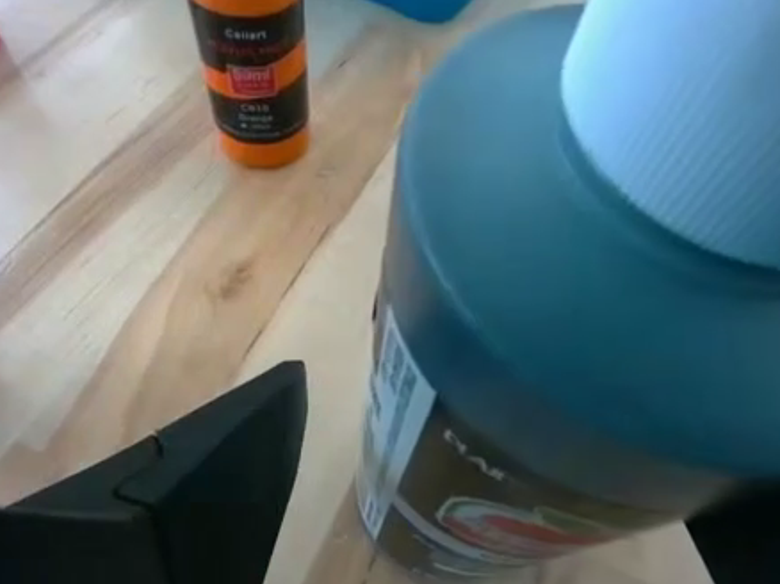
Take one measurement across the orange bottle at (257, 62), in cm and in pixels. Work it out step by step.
Actual size ≈ 3.1 cm
Edge pixels: (204, 65), (306, 60)
Size in the image = √((306 - 204)² + (65 - 60)²) = 102 px
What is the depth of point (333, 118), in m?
0.229
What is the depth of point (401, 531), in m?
0.118
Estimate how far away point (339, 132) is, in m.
0.226
